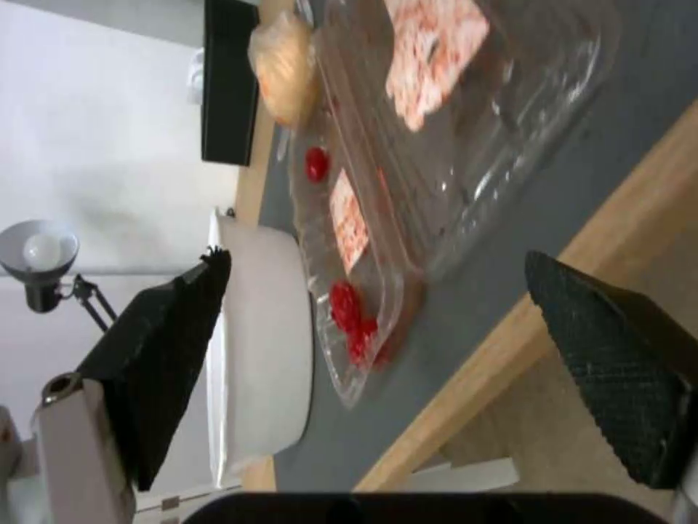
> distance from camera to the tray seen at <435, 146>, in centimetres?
Approx. 19 cm.
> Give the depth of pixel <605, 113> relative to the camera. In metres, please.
Approx. 0.12 m.
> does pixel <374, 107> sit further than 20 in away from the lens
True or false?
False.
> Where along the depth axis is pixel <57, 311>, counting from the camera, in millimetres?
Approx. 952 mm.
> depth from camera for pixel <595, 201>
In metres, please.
Approx. 0.12 m.
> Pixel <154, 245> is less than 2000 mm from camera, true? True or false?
True.
